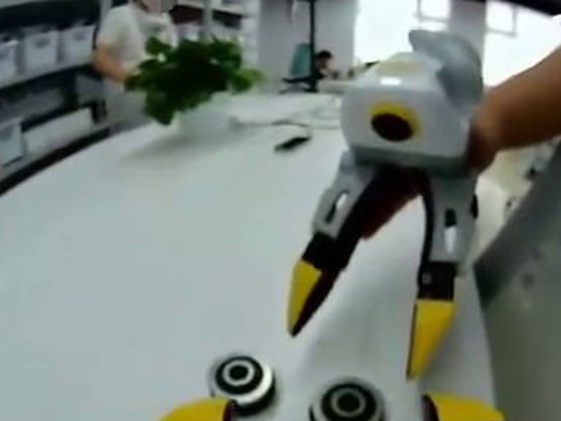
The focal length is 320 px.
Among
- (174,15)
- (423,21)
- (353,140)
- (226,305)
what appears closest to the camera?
(353,140)

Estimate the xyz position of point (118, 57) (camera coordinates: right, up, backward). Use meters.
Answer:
(-0.828, 0.784, -1.307)

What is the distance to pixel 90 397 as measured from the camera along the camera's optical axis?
0.570 feet

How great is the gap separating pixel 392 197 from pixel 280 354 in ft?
0.464

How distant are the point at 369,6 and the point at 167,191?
523.0 centimetres

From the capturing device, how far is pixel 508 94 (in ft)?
0.678

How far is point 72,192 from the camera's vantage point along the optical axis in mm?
600

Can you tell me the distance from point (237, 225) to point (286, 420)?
25.9 centimetres

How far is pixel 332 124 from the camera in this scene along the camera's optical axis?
93.0cm

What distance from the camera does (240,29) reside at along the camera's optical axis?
13.077 ft

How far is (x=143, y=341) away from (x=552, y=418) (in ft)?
1.068

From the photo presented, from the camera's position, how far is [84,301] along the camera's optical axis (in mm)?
275

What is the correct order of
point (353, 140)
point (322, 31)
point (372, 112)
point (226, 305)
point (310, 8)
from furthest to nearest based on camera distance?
point (322, 31) > point (310, 8) > point (226, 305) > point (353, 140) > point (372, 112)

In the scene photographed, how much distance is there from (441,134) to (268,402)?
189 millimetres

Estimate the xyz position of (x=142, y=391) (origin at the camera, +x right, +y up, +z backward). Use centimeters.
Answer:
(-10.3, -12.2, -18.2)

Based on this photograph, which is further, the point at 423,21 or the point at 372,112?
the point at 423,21

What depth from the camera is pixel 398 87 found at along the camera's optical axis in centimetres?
14.3

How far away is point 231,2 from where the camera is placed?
3.540 m

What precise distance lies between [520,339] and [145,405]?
307mm

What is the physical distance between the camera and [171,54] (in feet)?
2.379

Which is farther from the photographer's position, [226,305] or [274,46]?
[274,46]

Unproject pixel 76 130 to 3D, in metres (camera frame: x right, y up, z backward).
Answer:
(-1.728, 0.724, -2.213)

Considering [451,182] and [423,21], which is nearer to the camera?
[451,182]
